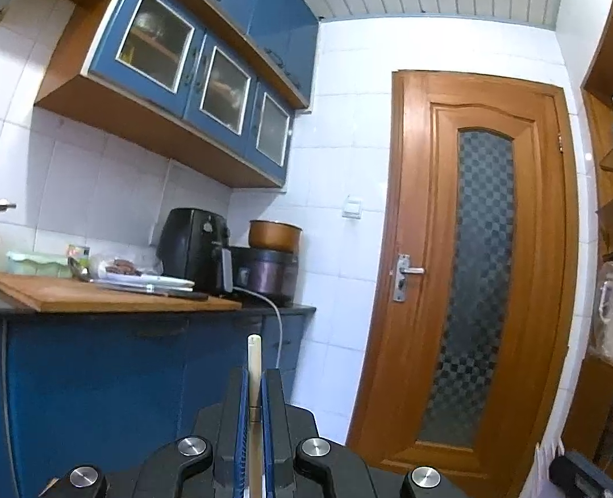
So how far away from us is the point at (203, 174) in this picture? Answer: Approx. 5.0 ft
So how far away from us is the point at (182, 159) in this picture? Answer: Approx. 4.4 ft
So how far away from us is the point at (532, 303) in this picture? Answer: Approx. 3.8 ft
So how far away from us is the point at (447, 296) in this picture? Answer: Approx. 4.2 ft
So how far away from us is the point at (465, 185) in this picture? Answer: Approx. 4.3 ft
